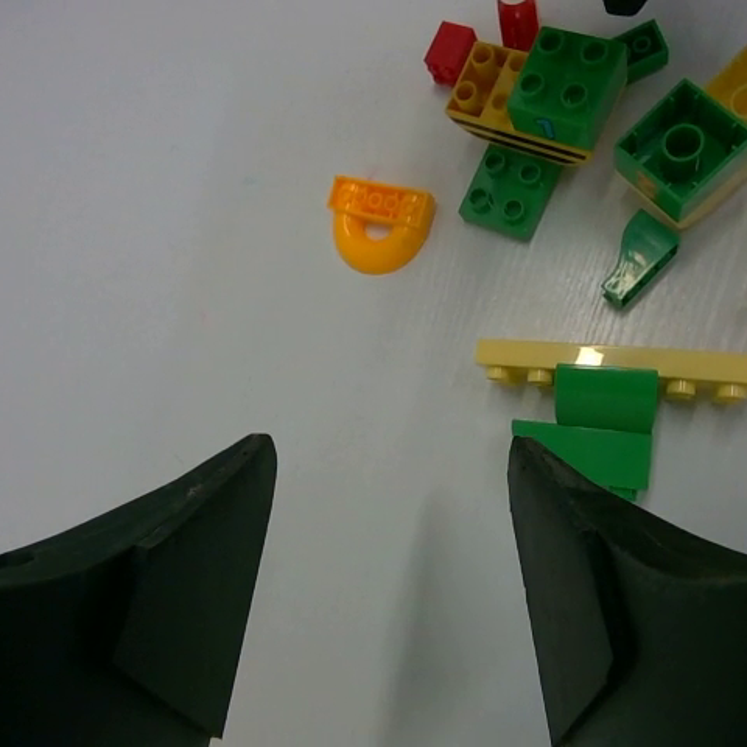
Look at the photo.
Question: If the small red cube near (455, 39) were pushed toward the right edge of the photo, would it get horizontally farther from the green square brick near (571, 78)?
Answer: no

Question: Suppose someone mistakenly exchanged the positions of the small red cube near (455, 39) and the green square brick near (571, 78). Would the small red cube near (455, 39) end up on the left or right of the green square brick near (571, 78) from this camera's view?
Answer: right

